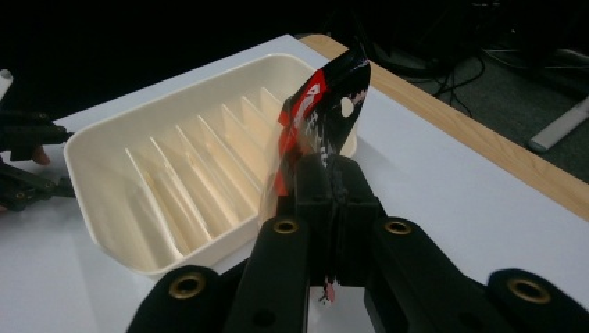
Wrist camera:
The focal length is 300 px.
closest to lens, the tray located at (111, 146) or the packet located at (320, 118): the packet
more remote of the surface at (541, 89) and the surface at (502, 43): the surface at (502, 43)
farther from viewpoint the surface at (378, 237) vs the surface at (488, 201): the surface at (488, 201)
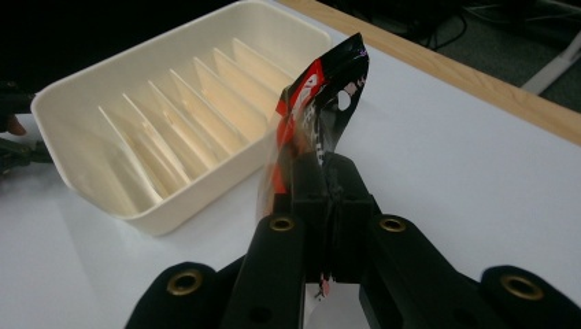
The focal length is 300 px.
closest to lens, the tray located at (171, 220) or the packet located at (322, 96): the packet
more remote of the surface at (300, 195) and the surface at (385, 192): the surface at (385, 192)
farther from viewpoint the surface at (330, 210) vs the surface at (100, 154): the surface at (100, 154)
